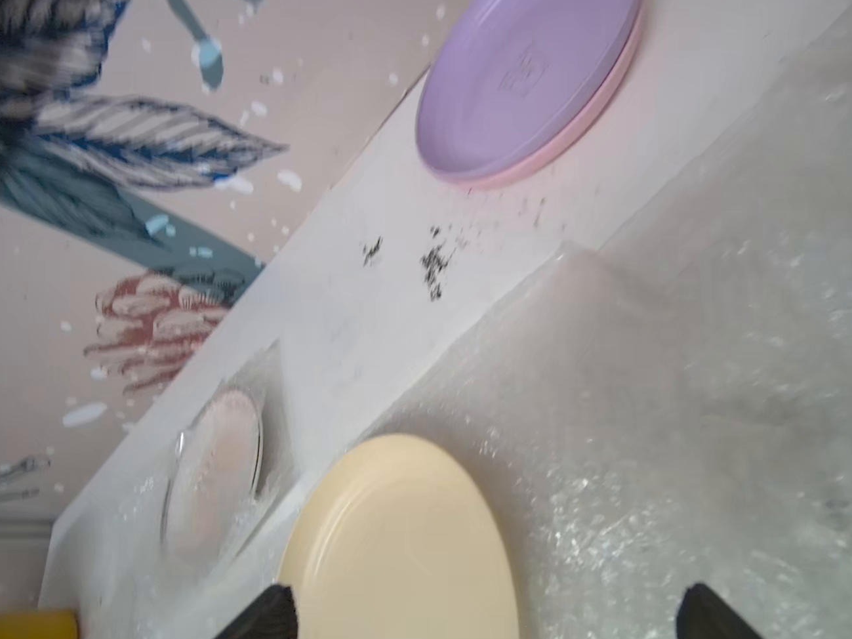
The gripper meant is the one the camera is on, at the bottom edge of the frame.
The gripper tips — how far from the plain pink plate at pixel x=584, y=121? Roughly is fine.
28 cm
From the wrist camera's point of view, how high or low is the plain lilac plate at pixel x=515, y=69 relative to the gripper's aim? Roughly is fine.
12 cm up
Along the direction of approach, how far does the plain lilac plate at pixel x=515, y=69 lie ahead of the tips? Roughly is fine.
34 cm
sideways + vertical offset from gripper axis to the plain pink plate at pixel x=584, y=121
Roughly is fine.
6 cm right and 9 cm up
